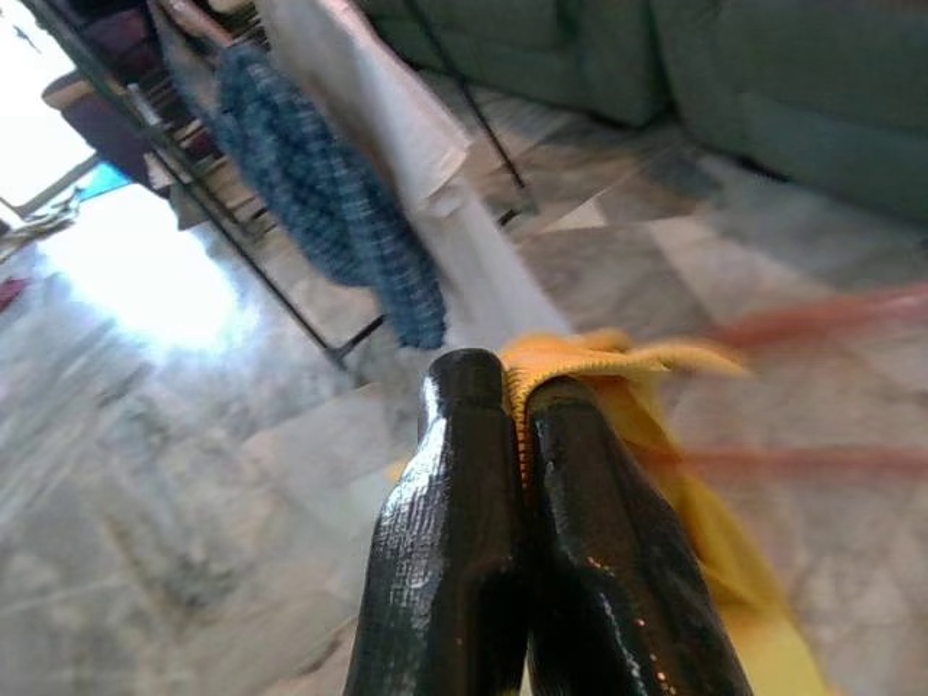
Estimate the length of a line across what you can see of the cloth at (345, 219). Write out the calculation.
Real size ≈ 34.2 cm
Edges: (219, 65), (443, 339)
Size in pixels = sqrt((443 - 219)^2 + (339 - 65)^2) = 354 px
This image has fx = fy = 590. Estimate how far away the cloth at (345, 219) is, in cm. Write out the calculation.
Distance from the camera = focal length * real size / size in pixels = 590 * 34.2 / 354 = 57.0 cm
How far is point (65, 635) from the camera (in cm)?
107.7
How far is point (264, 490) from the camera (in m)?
1.108
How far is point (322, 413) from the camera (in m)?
1.174
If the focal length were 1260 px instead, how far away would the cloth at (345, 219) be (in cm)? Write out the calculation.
Distance from the camera = focal length * real size / size in pixels = 1260 * 34.2 / 354 = 121.7 cm
